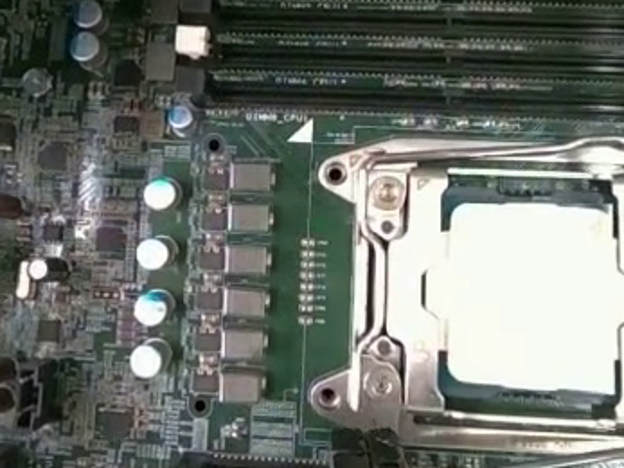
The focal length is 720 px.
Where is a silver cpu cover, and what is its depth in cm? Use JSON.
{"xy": [529, 274], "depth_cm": 17.1}
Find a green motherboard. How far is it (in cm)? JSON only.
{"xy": [42, 123], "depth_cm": 19.4}
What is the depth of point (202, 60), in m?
0.18
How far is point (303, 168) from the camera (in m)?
0.19
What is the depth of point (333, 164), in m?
0.18
